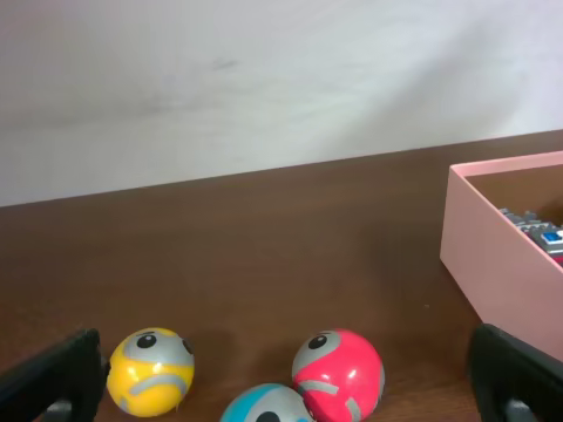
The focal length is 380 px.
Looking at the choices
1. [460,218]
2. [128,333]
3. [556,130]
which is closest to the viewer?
[460,218]

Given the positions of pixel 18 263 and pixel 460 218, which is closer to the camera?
pixel 460 218

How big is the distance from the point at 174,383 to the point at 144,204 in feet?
1.218

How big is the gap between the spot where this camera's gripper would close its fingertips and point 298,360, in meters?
0.158

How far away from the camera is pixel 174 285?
1.307 ft

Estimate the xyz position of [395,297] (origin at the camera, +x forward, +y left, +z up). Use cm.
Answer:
(34.4, -10.4, -7.8)

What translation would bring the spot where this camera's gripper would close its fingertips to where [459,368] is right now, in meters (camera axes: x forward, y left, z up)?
(0.177, -0.128, -0.081)

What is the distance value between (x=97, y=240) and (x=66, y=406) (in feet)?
1.502

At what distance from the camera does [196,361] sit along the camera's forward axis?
1.017 ft

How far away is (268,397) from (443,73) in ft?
1.805

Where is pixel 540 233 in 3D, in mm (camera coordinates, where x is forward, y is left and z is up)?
(259, -180, -16)

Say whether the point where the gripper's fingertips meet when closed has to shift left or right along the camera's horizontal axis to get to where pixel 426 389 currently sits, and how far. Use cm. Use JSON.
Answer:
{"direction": "right", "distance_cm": 10.0}

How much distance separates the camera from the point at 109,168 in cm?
61.4

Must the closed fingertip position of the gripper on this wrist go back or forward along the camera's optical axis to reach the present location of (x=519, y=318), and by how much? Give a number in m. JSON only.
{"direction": "forward", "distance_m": 0.157}

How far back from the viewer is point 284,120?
59.6 centimetres

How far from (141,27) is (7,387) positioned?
0.558 meters

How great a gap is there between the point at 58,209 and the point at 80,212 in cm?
5.2

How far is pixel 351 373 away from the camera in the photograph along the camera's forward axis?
22.2cm

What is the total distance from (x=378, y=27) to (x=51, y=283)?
0.539m

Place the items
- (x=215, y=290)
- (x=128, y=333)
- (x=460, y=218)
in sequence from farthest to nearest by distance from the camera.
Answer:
(x=215, y=290)
(x=128, y=333)
(x=460, y=218)

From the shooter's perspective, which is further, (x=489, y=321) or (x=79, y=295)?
(x=79, y=295)

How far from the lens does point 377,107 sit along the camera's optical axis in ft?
1.954

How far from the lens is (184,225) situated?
50.6 centimetres

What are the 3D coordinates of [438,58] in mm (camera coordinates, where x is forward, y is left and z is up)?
(566, -236, 231)

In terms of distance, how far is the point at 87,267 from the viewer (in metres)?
0.447

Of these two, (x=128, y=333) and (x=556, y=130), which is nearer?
(x=128, y=333)

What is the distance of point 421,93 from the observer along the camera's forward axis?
59.0 cm
